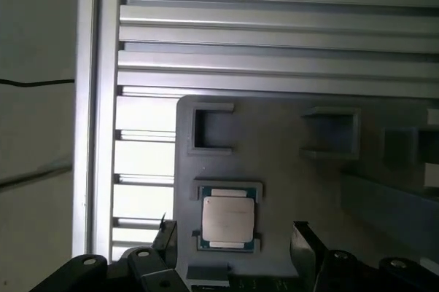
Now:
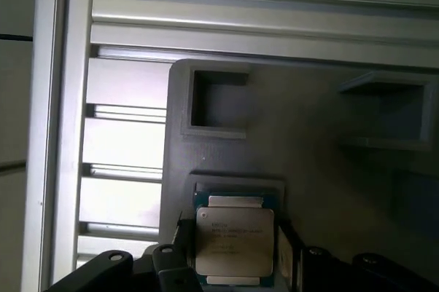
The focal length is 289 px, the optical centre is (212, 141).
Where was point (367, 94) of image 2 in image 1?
[322, 117]
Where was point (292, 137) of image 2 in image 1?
[267, 150]
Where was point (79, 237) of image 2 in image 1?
[113, 229]
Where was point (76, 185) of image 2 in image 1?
[109, 190]
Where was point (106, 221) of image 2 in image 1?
[132, 216]
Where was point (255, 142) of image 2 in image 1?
[241, 154]
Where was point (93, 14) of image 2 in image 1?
[119, 63]
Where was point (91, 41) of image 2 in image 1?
[117, 83]
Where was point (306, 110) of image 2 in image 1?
[277, 130]
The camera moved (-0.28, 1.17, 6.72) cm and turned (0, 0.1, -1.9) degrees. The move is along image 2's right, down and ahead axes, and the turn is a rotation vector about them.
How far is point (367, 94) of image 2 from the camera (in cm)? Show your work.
In image 1: (322, 117)
Lens distortion: small
Without the rotation = (322, 117) rotated by (0, -0.1, 1.9) degrees = (322, 121)
Disparity in x = 322 − 367 = -45 px
Pixels from centre = 322 − 212 = 110 px
Depth = (focal length × move right − pixels from centre × move ahead) / disparity = (289 × (-0.28) − 110 × 6.72) / (-45) = (-80.92 − 739.2) / (-45) = -820.12 / (-45) = 18.2 cm
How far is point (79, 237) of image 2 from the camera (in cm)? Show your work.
In image 1: (113, 229)
Lens distortion: small
Without the rotation = (113, 229) rotated by (0, -0.1, 1.9) degrees = (110, 226)
Disparity in x = 110 − 79 = 31 px
Pixels from centre = 110 − 212 = -102 px
Depth = (focal length × move right − pixels from centre × move ahead) / disparity = (289 × (-0.28) − (-102) × 6.72) / 31 = (-80.92 − (-685.44)) / 31 = 604.52 / 31 = 19.5 cm
